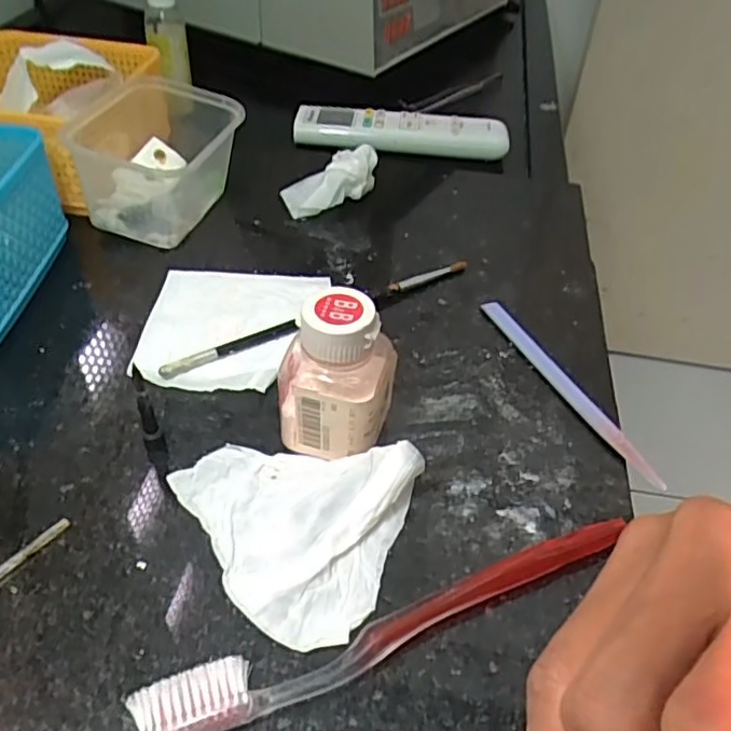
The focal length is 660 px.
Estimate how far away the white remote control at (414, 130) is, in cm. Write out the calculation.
Opposite edges: (293, 123), (509, 142)
Actual span across the line of sight ≈ 18.4 cm
Span in pixels = √((509 - 293)² + (142 - 123)²) = 217 px
Distance from the camera = focal length × actual span / span in pixels = 660 × 18.4 / 217 = 56.0 cm
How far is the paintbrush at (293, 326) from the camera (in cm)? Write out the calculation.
Opposite edges: (159, 374), (466, 263)
Actual span across the line of sight ≈ 17.5 cm
Span in pixels = √((466 - 159)² + (374 - 263)²) = 326 px
Distance from the camera = focal length × actual span / span in pixels = 660 × 17.5 / 326 = 35.4 cm
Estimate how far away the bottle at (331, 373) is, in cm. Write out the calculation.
Opposite edges: (336, 286), (336, 459)
Actual span across the line of sight ≈ 7.1 cm
Span in pixels = 459 - 286 = 173 px
Distance from the camera = focal length × actual span / span in pixels = 660 × 7.1 / 173 = 27.1 cm
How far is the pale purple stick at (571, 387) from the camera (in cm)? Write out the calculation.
Opposite edges: (485, 303), (665, 490)
Actual span across the line of sight ≈ 12.8 cm
Span in pixels = √((665 - 485)² + (490 - 303)²) = 260 px
Distance from the camera = focal length × actual span / span in pixels = 660 × 12.8 / 260 = 32.5 cm
